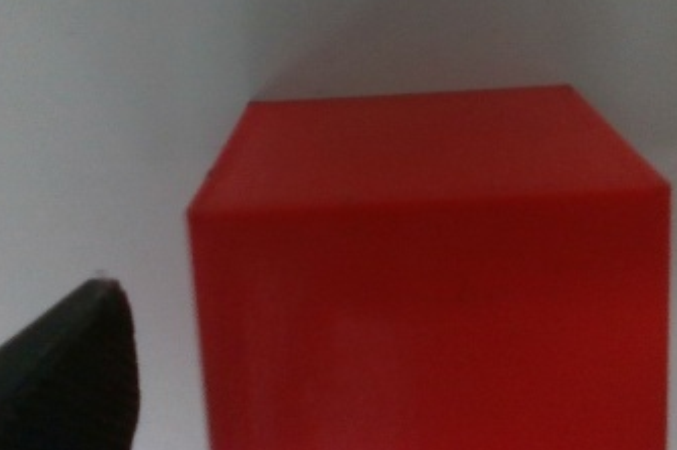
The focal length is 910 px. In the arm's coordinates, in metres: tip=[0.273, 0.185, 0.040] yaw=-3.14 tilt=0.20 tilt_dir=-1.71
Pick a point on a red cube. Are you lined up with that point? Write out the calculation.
Red cube: pixel (432, 228)
Spot straight below the gripper: (405, 367)
Offset right in the picture ≈ 0.001 m
Offset up in the picture ≈ 0.025 m
Picture right, in the arm's axes = (cos(yaw), sin(yaw)) = (cos(-3.14), sin(-3.14)) = (-1.000, -0.002)
Picture up, in the arm's axes = (-sin(yaw), cos(yaw)) = (0.002, -1.000)
Move = offset right × picture right + offset up × picture up = 0.001 × (-1.000, -0.002) + 0.025 × (0.002, -1.000) = (-0.001, -0.025) m
Goal = tip + move = (0.273, 0.185) + (-0.001, -0.025) = (0.272, 0.160) m
Distance to move = √((-0.001)² + (-0.025)²) = 0.025 m
Lined up (within 0.02 m)? 0.025 ≥ 0.02, so no
